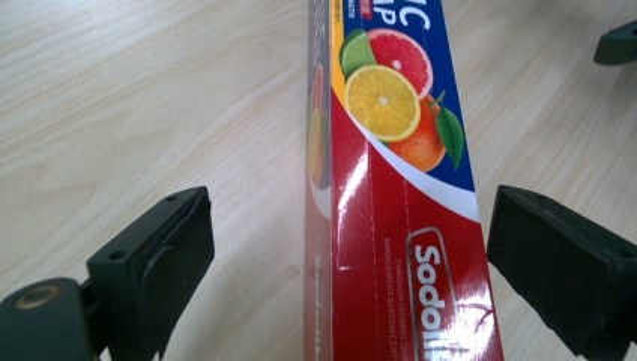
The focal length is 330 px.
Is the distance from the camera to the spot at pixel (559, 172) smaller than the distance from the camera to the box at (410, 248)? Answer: nope
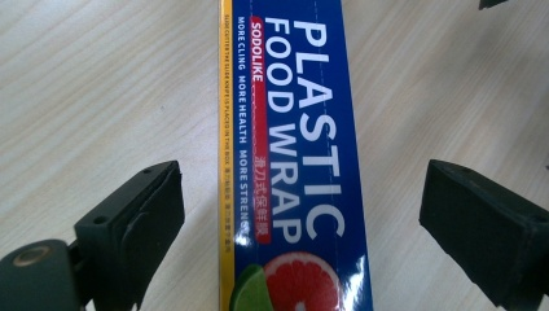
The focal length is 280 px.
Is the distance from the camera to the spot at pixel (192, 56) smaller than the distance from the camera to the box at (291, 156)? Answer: nope
